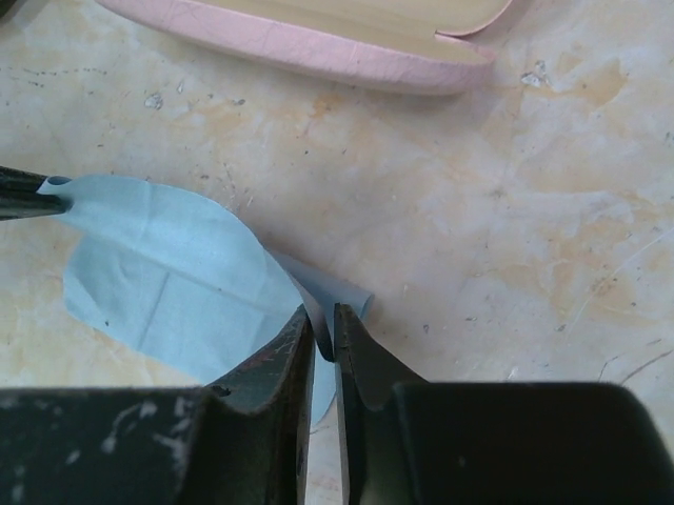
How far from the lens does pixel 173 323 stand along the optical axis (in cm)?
18.2

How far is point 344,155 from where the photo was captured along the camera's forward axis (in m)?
0.178

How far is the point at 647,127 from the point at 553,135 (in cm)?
3.4

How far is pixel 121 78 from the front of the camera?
0.661 feet

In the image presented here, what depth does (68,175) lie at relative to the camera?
0.201 meters

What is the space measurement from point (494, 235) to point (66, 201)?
16.2 centimetres

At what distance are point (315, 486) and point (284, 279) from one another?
0.085 metres

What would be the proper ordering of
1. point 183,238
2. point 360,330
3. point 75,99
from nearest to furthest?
point 360,330 → point 183,238 → point 75,99

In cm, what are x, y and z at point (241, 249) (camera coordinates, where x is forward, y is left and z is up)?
(15.5, 3.6, 0.2)

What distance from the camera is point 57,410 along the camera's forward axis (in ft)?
0.107

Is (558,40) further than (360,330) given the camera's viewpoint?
Yes

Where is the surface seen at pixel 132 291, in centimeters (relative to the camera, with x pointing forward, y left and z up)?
(18.6, 9.3, -1.6)

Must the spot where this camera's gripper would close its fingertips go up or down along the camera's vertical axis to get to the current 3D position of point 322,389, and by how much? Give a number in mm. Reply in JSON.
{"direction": "down", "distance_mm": 34}

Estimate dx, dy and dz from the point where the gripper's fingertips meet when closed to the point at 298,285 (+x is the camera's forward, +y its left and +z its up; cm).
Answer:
(1.4, 1.1, 0.8)

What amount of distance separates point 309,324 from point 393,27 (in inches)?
5.09

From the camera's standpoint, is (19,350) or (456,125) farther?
(19,350)

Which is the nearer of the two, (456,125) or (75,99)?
(456,125)

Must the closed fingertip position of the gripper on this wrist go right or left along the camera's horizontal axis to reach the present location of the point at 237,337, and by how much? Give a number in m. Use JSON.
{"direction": "left", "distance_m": 0.039}

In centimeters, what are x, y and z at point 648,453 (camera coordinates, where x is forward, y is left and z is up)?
(3.1, -2.4, -1.5)

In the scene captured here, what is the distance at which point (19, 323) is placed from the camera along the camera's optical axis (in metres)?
0.196

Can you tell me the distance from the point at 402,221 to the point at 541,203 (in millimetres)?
55

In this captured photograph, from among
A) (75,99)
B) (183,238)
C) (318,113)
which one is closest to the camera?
(183,238)

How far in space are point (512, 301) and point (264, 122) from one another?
0.427ft

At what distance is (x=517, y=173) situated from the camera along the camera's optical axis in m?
0.165

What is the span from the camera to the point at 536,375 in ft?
0.512

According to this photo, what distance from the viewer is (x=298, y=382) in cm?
8.9

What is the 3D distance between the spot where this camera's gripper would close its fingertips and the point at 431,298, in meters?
0.045
